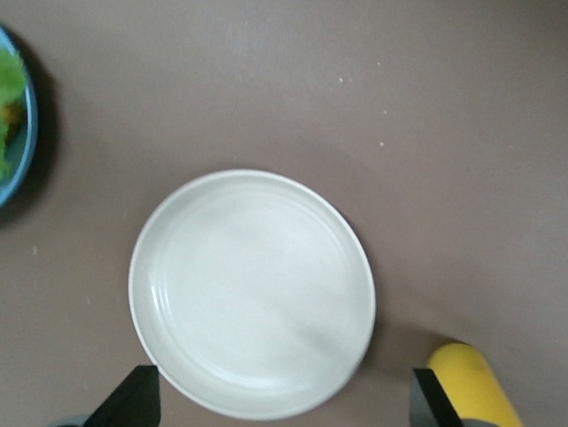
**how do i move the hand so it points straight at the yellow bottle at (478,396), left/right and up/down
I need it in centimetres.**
Right: 11.2 centimeters; down: 6.0 centimeters.

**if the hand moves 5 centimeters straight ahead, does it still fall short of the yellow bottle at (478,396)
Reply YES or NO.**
YES.

